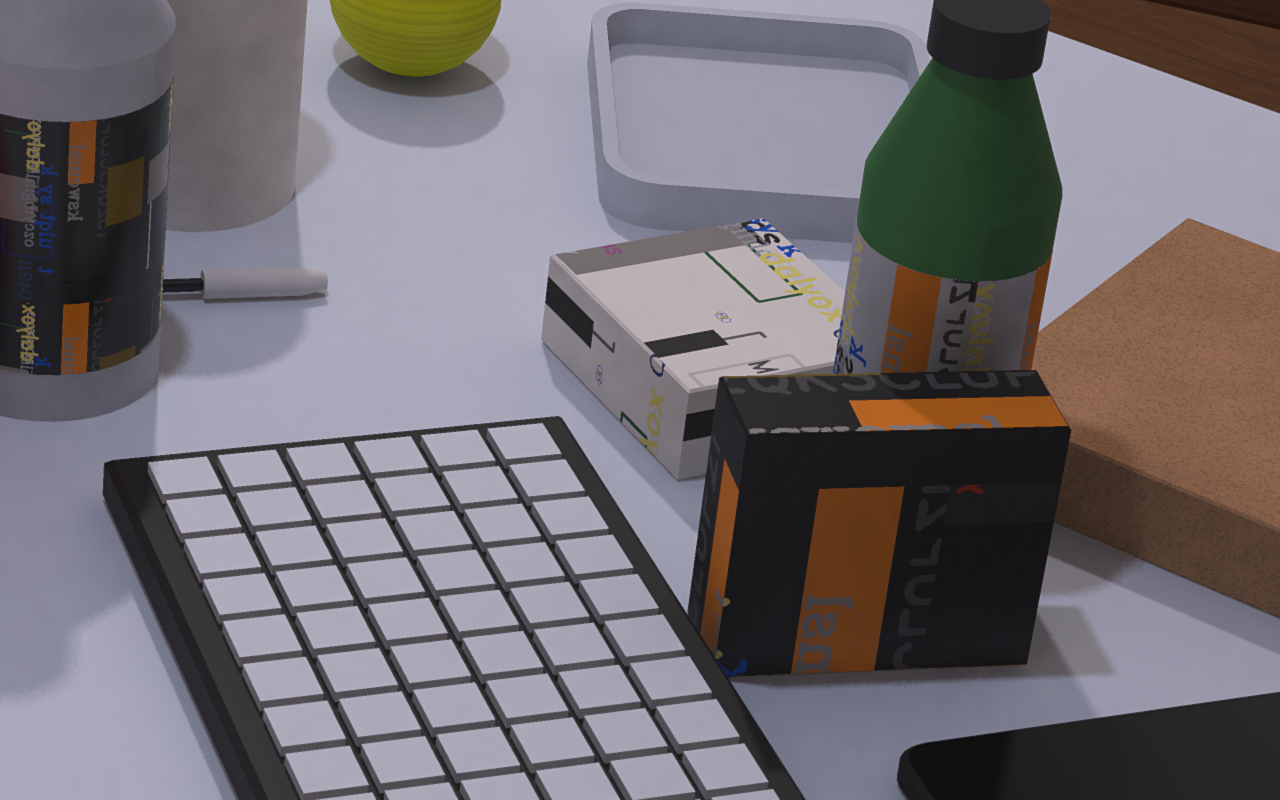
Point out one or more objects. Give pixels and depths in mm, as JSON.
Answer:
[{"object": "plug", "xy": [251, 282], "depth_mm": 1156}]

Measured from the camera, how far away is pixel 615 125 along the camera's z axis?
1248mm

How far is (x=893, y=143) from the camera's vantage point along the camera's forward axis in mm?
1015

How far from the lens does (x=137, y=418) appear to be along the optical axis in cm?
109.7

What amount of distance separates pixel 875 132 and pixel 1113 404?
212 mm

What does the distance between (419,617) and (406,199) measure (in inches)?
10.09

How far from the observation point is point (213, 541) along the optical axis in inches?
40.03

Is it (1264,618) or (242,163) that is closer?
(1264,618)

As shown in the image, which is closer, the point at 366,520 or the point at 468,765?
the point at 468,765

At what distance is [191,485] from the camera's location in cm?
103.9

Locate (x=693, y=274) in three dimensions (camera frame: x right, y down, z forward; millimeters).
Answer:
(15, -36, 1140)

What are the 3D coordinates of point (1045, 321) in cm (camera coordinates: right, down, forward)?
(12.3, -2.4, 120.0)

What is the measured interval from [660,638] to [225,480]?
0.130 metres

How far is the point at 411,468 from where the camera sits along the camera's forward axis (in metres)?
1.057

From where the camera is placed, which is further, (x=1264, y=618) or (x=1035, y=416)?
(x=1264, y=618)

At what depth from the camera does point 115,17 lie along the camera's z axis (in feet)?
3.417

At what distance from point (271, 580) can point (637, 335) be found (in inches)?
5.88

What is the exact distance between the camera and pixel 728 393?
997 millimetres
